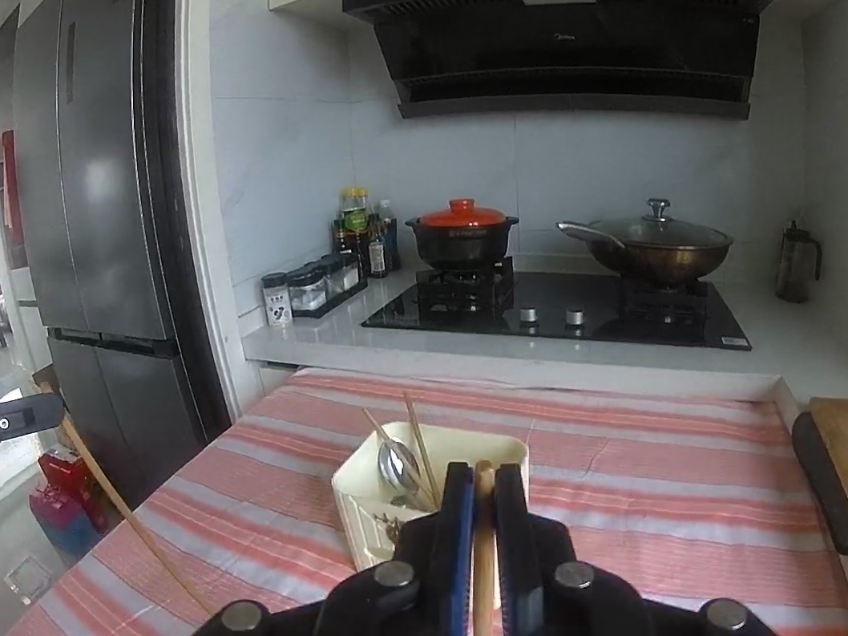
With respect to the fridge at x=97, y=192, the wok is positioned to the right in the frame.
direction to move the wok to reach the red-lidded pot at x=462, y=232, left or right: left
